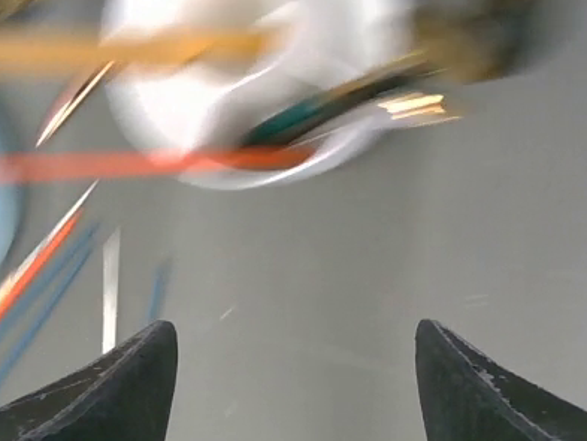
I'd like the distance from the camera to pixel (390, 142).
37.3 centimeters.

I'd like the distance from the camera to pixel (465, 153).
35.9 centimeters.

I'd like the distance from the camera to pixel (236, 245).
41.1 centimeters.

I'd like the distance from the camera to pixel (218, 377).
42.3 centimeters.

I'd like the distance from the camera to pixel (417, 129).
36.8 centimeters.

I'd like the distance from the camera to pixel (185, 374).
43.1 centimeters.

